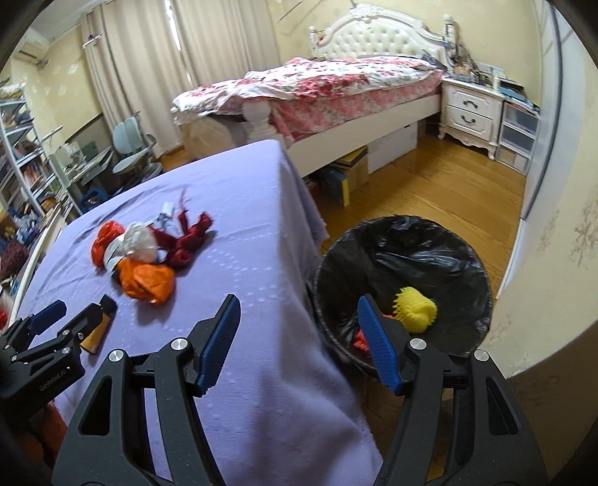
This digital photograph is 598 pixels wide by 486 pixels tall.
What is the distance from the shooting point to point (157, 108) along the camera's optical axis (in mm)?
2025

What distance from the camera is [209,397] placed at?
11.7 centimetres

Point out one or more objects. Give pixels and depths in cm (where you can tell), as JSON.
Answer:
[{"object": "wall", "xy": [553, 232]}, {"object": "black-lined bin", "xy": [404, 284], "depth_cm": 35.4}, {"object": "wooden floor", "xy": [430, 194], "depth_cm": 109.4}, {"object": "yellow foam net", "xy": [415, 305]}]

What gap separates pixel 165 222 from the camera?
0.762ft

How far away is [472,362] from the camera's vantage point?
56 mm

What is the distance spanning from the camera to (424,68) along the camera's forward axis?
1.083 meters

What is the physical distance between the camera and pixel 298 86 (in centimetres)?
70.0

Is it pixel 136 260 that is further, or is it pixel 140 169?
pixel 140 169

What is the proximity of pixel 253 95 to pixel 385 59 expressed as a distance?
1442 mm

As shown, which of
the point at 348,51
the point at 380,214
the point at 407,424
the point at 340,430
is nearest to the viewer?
the point at 407,424

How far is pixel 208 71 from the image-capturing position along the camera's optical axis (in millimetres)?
2134

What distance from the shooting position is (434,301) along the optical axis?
314 mm

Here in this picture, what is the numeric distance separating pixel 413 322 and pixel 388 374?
0.913ft

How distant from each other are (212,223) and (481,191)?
146.8 centimetres

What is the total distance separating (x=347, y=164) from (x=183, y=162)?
1.957 metres

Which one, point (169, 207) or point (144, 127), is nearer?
point (169, 207)

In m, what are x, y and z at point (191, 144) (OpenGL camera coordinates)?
(-1.058, 0.943, -1.910)

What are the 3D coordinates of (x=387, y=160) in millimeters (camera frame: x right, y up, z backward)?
(552, 517, -1323)
